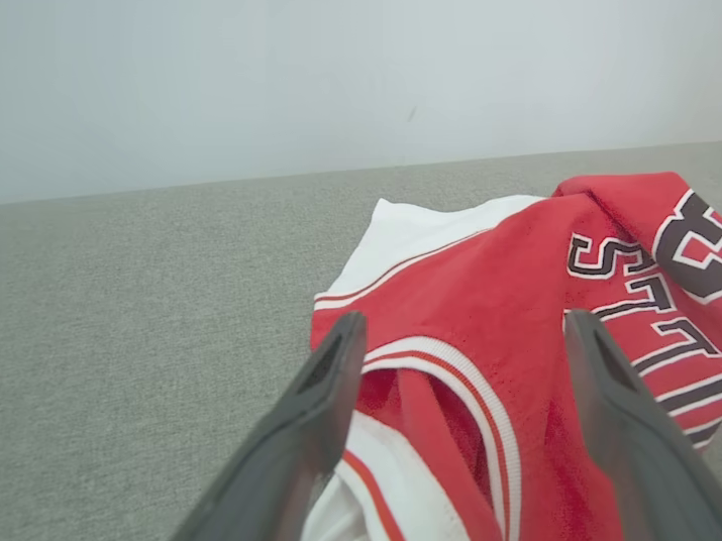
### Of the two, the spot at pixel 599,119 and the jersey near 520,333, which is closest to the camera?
jersey near 520,333

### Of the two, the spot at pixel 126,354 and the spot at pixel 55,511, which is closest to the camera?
spot at pixel 55,511

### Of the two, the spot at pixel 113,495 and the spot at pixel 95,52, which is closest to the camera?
spot at pixel 113,495

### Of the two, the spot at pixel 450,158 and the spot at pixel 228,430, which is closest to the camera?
spot at pixel 228,430

